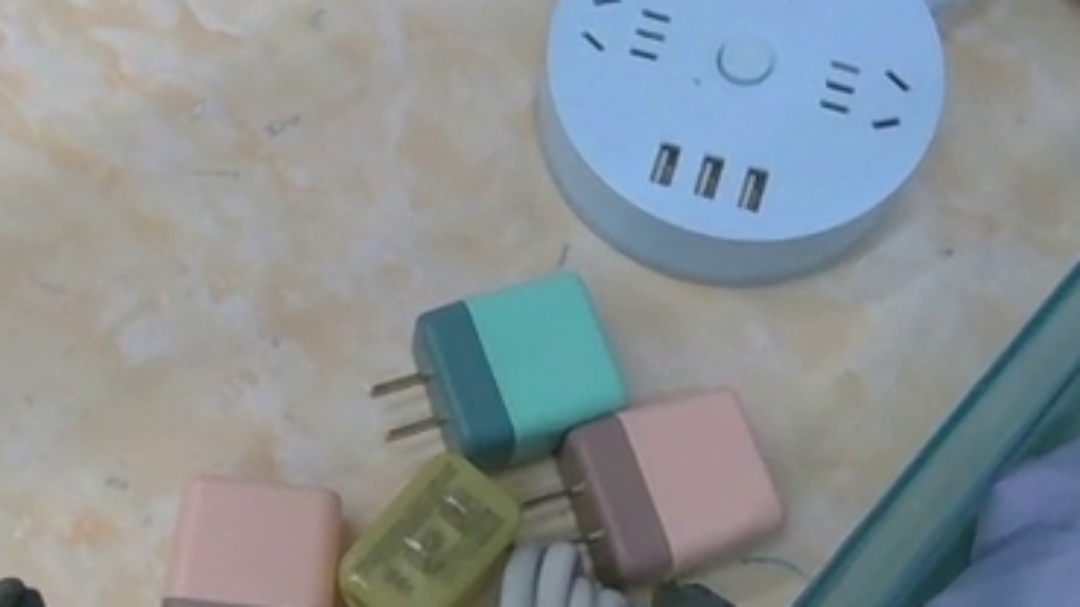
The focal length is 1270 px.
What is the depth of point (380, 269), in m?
0.357
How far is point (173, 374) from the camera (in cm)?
34.7
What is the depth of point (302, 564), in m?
0.306
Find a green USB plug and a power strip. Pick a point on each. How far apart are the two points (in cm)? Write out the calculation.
Green USB plug: at (512, 351), depth ~ 32.2 cm
Power strip: at (745, 59), depth ~ 34.4 cm
Difference across the image ~ 10.5 cm
Depth difference = 34.4 - 32.2 = 2.2 cm
Straight-line distance = sqrt(difference across the image**2 + depth difference**2) = sqrt(10.5**2 + 2.2**2) = 10.7 cm
